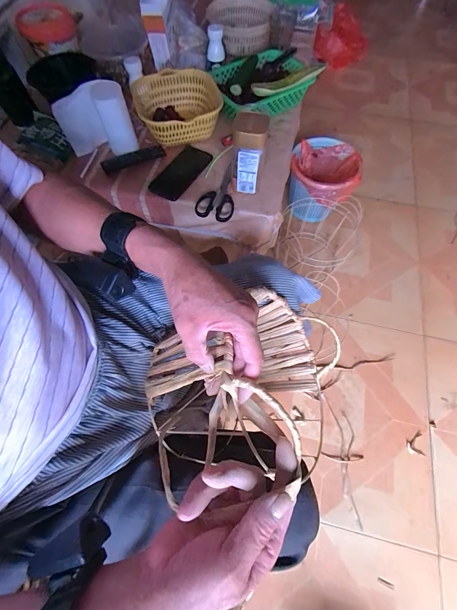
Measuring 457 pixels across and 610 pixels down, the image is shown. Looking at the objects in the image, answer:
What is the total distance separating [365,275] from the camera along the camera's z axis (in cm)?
101.3

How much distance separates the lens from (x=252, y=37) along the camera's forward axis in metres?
0.77

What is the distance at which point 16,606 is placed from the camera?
236mm

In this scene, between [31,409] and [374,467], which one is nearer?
[31,409]

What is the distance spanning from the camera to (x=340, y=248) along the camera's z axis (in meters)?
1.05

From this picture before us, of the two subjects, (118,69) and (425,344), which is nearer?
(118,69)

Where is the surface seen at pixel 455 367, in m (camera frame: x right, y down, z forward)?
(0.726, 0.200, 0.876)

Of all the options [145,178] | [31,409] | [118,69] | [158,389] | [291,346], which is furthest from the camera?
[118,69]

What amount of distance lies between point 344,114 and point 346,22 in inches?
25.88

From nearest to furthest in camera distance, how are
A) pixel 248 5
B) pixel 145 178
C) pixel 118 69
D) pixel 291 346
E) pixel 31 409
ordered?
pixel 31 409
pixel 291 346
pixel 145 178
pixel 118 69
pixel 248 5

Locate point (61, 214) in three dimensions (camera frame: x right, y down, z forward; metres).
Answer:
(-0.193, -0.105, 0.317)

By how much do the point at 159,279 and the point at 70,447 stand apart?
0.26 m

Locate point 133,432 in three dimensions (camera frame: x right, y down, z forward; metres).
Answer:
(-0.132, 0.178, 0.383)

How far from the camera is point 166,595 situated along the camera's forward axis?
0.20 m

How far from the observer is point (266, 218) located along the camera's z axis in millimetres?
594

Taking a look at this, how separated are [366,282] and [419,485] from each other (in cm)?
62.7

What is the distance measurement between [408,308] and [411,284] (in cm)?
10.7

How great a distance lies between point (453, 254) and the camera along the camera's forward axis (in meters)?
1.05

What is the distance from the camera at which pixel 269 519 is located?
214mm

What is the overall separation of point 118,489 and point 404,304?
3.289 ft

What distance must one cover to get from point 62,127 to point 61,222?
17.53 inches

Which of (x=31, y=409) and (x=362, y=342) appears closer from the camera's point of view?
(x=31, y=409)

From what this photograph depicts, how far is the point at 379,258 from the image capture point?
105.0 cm
